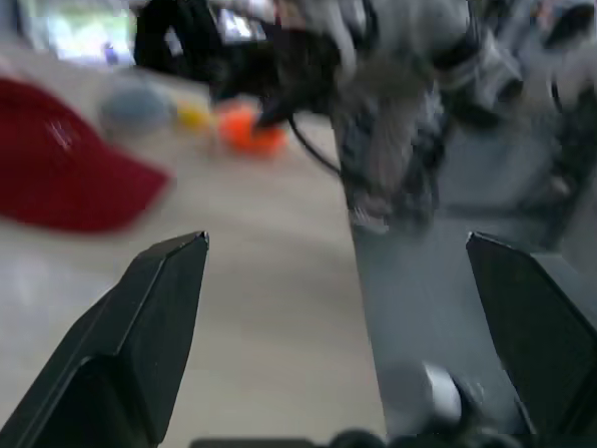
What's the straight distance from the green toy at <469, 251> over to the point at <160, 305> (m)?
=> No green toy in view, so I can't say.
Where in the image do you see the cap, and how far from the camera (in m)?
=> <65, 165>, 0.357 metres
